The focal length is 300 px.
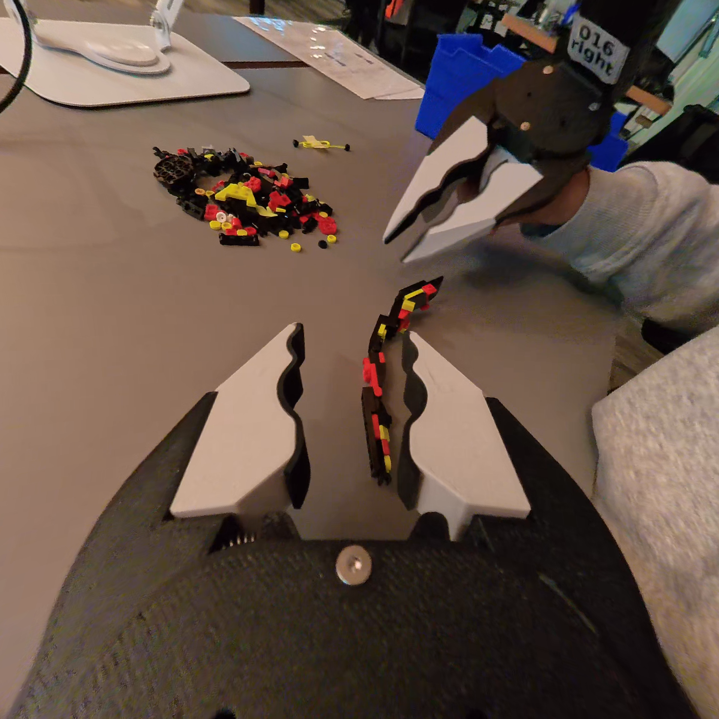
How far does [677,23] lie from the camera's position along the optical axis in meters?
4.083

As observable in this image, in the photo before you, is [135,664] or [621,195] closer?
[135,664]

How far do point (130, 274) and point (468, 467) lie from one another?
0.744 feet

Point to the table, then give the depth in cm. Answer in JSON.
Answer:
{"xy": [117, 311], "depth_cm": 17.8}

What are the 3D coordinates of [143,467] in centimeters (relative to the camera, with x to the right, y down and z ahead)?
(-5.1, 2.5, 7.1)

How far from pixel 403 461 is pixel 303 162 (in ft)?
1.146

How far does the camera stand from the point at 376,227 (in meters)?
0.301

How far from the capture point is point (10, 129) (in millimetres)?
231

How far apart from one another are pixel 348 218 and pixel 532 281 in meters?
0.211

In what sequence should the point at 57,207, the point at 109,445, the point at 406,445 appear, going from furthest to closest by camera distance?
the point at 57,207, the point at 109,445, the point at 406,445

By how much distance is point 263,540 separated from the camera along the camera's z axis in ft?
0.193

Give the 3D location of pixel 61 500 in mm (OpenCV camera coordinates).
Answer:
(-125, 59, 127)

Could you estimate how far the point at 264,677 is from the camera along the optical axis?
0.129 feet

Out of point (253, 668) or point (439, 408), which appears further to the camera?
point (439, 408)

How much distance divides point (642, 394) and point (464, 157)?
0.695 ft

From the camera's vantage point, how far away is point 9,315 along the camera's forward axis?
160mm

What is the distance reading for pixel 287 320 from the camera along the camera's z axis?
0.210 m

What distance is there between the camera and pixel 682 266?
0.278m

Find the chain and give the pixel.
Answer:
(379, 393)
